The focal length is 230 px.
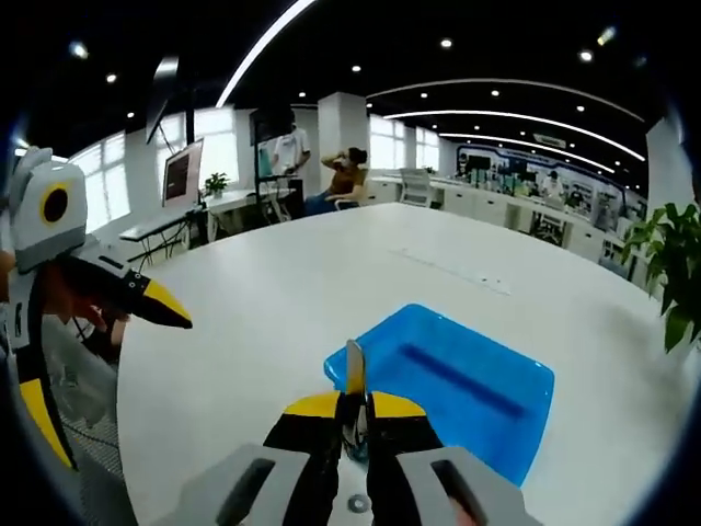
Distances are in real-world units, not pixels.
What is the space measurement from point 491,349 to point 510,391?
50mm

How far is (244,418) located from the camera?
0.162 meters

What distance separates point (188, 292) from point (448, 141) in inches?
239.15

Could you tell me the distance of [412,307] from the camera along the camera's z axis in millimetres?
228

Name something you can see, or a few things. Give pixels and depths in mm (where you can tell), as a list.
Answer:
- tweezers [356,372]
- blue container [466,378]: 191 mm

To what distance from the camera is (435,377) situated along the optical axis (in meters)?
0.202

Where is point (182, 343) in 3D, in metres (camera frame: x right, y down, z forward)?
(-0.228, 0.089, 0.238)

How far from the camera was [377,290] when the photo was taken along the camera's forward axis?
0.359 meters

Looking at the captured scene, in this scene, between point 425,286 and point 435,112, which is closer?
point 425,286

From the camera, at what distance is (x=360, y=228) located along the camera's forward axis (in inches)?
26.76

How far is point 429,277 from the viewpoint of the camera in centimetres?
39.7

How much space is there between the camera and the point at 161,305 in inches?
4.94

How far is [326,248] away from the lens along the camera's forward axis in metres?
0.531

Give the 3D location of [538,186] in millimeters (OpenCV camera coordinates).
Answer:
(3636, -1778, 3208)

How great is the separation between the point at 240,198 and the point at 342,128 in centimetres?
247.7

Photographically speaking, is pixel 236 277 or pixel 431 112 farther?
pixel 431 112

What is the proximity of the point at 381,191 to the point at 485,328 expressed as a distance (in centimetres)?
289.1

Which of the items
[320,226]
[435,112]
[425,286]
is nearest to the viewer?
[425,286]
